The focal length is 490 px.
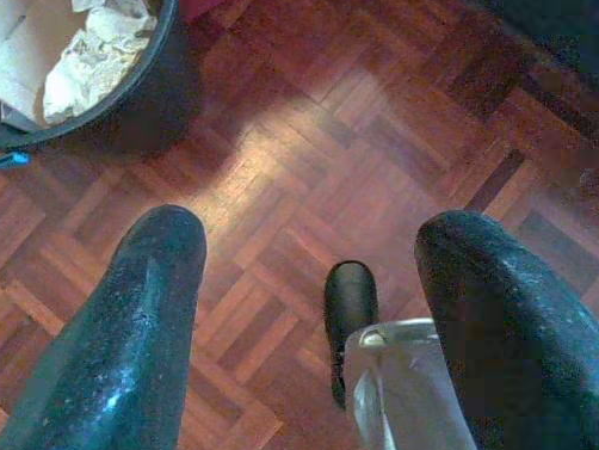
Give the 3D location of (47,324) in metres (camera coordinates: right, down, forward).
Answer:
(-0.352, 0.138, 0.656)

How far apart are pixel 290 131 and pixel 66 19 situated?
1.023 feet

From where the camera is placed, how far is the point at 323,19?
26.81 inches

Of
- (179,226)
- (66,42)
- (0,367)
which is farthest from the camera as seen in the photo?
(0,367)

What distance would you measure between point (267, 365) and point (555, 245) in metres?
0.421

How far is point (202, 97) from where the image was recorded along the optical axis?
2.147 feet

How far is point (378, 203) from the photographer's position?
665 millimetres

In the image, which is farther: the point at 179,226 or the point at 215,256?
the point at 215,256

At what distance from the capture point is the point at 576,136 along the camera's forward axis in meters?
0.674

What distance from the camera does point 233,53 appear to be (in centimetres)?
67.6

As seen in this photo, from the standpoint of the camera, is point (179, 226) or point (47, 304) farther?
point (47, 304)

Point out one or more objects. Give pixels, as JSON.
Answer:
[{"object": "paper-filled black bin", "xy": [150, 100]}]

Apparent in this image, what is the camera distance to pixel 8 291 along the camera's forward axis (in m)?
0.660

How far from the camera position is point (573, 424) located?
6.0cm

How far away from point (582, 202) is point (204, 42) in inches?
22.55

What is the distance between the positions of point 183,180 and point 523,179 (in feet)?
1.542

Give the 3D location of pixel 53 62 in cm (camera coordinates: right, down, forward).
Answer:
(-28.6, -18.8, 53.4)

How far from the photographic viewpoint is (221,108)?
672mm
